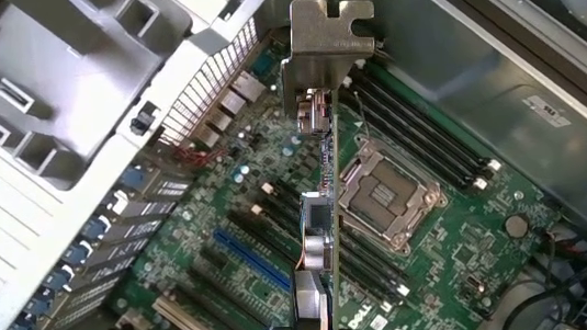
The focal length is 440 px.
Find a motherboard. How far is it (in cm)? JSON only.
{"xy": [443, 225], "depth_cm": 38.8}
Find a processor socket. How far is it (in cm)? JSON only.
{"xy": [387, 197], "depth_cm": 38.6}
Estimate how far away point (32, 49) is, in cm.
40.3
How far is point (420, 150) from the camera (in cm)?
38.6
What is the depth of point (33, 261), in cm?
24.3
